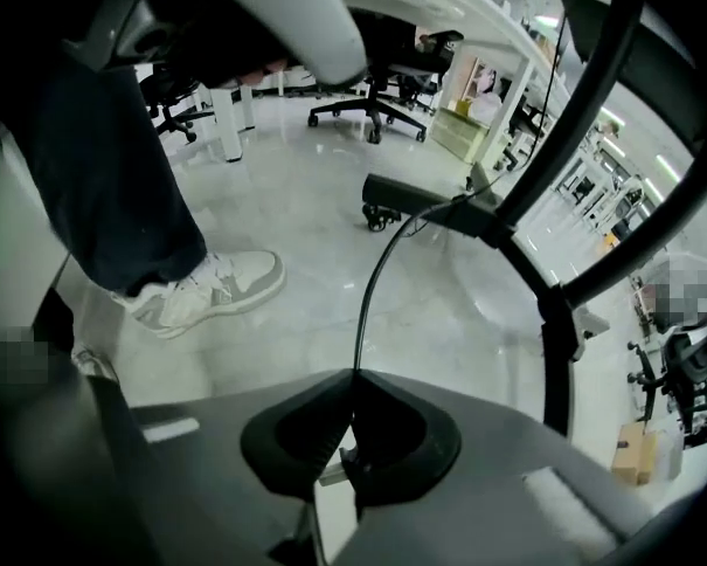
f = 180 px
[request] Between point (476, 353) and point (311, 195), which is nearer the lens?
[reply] point (476, 353)
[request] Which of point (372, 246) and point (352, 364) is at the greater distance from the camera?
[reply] point (372, 246)
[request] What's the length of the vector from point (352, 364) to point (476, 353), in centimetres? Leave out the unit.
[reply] 22.5
